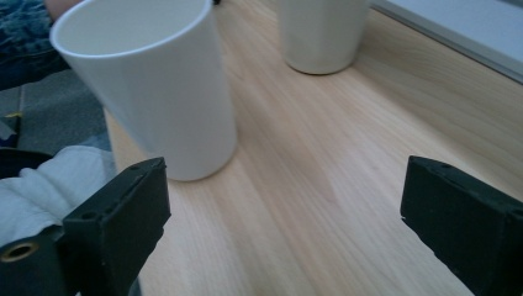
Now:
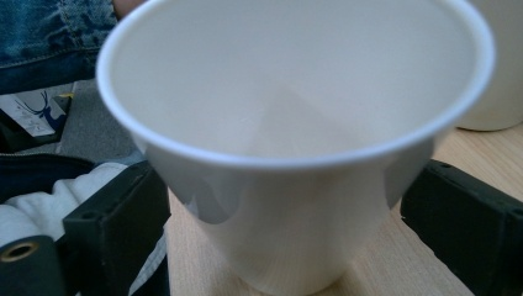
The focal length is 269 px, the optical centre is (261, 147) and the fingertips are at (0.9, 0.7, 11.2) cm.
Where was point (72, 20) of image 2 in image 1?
[15, 32]
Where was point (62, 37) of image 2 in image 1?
[7, 47]
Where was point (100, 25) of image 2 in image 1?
[40, 34]
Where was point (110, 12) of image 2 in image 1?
[48, 23]
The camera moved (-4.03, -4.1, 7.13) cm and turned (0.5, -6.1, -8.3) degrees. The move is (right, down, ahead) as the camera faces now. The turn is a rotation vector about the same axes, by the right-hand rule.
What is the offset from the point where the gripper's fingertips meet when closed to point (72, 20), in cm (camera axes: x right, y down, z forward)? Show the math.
Match in image 1: (15, 32)
Lens distortion: small
Corrected for the turn = (15, 32) rotated by (-0.5, 6.1, 8.3) degrees = (81, 14)
Parallax in x = 81 - 72 = 9 px, too small to triangulate
Depth by eye ≈ 23.9 cm
Right of the camera ≈ -17.0 cm
Down from the camera ≈ -11.5 cm
Offset = (right, down, depth) - fingertips = (-17.0, -11.5, 23.9) - (0.9, 0.7, 11.2) = (-17.9, -12.2, 12.7) cm
If I closed now, would that point be between the fingertips? no
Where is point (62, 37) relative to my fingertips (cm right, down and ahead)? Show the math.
Match in image 1: (7, 47)
Lens distortion: small, but the point shifts too little to triangulate reliably
Depth by eye ≈ 24.1 cm
Right of the camera ≈ -18.0 cm
Down from the camera ≈ -10.0 cm
Offset = (right, down, depth) - fingertips = (-18.0, -10.0, 24.1) - (0.9, 0.7, 11.2) = (-18.9, -10.7, 12.9) cm
If I closed now, would that point be between the fingertips? no
